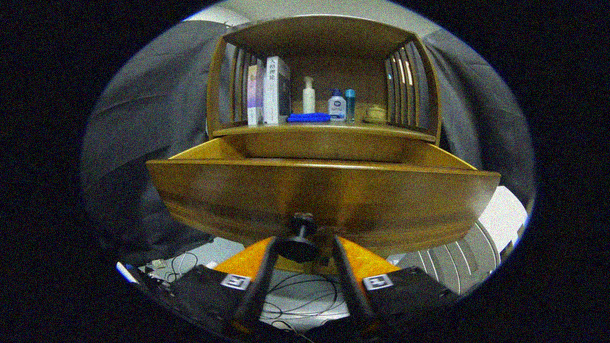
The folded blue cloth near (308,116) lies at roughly 0.447 m from the camera.
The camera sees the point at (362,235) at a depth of 0.155 m.
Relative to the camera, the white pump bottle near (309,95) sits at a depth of 0.468 m.
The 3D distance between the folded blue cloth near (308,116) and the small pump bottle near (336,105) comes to 0.110 m.
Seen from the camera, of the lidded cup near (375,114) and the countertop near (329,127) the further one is the lidded cup.
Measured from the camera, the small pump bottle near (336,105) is 0.459 m away.
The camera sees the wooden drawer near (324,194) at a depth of 0.137 m.
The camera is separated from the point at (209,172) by 0.145 m.
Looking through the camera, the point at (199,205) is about 0.174 m away.
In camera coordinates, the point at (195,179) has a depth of 0.153 m.
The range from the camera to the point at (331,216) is 0.147 m.
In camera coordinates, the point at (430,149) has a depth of 0.239 m.
